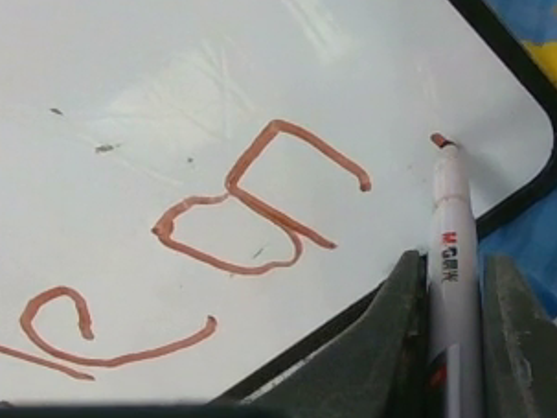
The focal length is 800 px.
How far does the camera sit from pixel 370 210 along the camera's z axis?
206 mm

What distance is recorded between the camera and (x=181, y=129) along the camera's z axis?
19.9 centimetres

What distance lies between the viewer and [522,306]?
110 millimetres

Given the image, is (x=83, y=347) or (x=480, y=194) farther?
(x=83, y=347)

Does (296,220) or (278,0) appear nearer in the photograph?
(278,0)

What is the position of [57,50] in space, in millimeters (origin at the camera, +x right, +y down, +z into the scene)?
(-48, -36, 192)

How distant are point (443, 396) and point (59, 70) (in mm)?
126

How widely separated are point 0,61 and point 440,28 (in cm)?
9.9

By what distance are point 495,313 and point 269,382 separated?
14.7cm

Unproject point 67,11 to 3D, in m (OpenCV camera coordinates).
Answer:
(-0.044, -0.043, 0.186)

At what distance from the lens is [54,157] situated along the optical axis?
8.20 inches

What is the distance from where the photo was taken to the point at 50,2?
185 mm

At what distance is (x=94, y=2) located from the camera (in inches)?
7.24

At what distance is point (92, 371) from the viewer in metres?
0.251

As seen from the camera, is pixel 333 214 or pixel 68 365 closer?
pixel 333 214

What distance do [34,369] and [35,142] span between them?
0.079 meters

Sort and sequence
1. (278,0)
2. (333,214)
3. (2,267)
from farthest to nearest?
(2,267), (333,214), (278,0)

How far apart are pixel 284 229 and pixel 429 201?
3.9 centimetres

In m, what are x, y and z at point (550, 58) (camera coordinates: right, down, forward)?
(0.068, -0.038, 0.190)

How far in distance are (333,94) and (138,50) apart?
4.4 centimetres

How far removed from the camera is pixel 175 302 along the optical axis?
232 mm

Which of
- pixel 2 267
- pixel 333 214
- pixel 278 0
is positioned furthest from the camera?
pixel 2 267

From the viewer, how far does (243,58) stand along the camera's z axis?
7.34 inches
